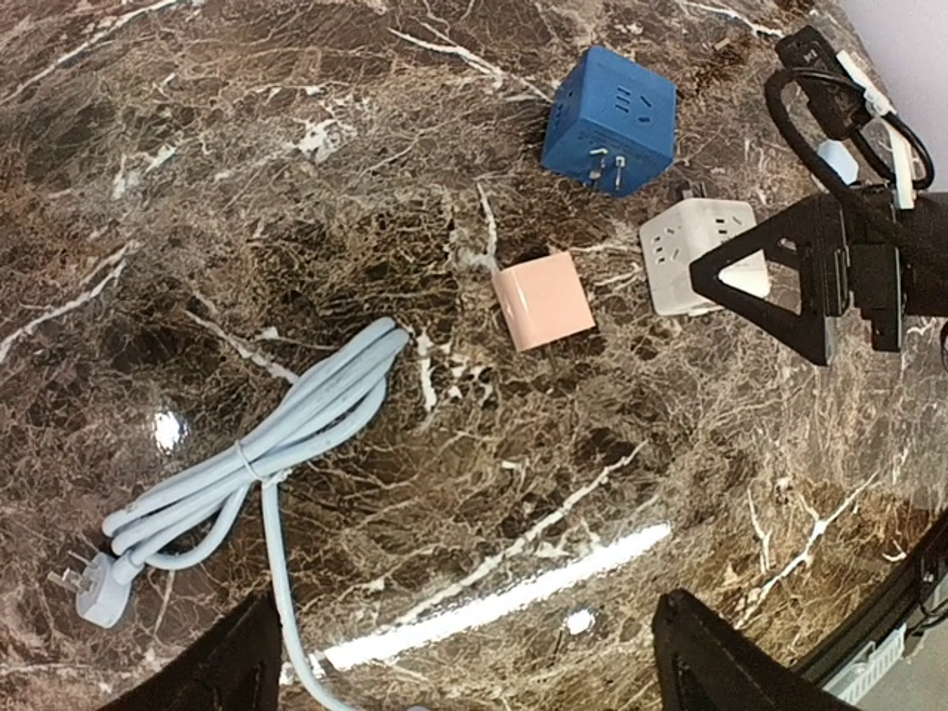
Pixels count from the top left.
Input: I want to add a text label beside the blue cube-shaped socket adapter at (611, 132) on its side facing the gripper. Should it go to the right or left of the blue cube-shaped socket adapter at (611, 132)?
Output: left
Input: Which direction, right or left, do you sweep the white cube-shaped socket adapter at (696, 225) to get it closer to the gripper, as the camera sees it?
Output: left
